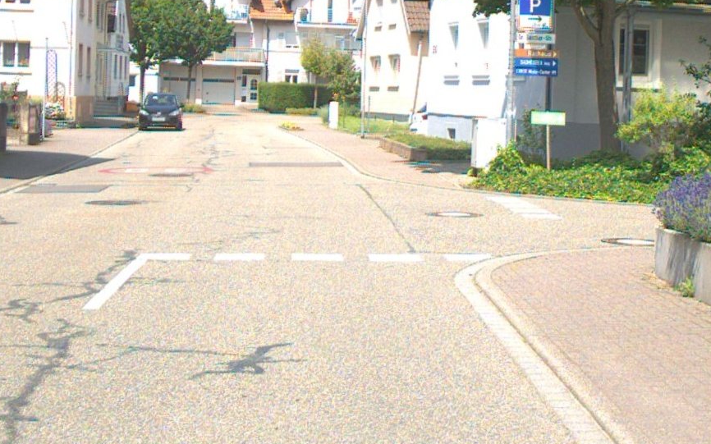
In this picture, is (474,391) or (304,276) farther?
(304,276)

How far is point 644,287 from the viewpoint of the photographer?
10578 millimetres

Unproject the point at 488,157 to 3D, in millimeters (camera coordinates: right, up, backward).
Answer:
(2475, 1134, -24544)

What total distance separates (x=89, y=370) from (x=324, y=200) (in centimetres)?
1208

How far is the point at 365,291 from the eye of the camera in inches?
411

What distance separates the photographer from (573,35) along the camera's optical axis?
99.7ft

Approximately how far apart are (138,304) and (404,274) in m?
2.75

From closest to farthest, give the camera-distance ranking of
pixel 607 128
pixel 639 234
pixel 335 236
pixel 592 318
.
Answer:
pixel 592 318 → pixel 335 236 → pixel 639 234 → pixel 607 128

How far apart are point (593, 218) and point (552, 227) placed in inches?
54.9

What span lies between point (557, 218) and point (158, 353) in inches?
389

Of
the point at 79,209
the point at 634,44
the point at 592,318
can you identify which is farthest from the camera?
the point at 634,44

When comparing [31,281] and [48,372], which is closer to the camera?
[48,372]

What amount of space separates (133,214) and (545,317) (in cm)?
889

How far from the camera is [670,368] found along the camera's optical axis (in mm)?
7630

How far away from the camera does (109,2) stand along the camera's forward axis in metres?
70.7

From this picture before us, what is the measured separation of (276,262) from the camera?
40.4ft

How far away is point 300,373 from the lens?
7.47 metres

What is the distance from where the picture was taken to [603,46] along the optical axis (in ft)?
82.9

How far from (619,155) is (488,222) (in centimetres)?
956

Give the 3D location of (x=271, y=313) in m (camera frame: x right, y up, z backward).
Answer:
(-0.59, -0.60, -9.32)

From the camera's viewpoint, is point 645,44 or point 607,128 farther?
point 645,44

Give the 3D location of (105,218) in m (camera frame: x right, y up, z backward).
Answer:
(-3.12, 0.04, -16.57)

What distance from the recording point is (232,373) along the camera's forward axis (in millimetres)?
7394
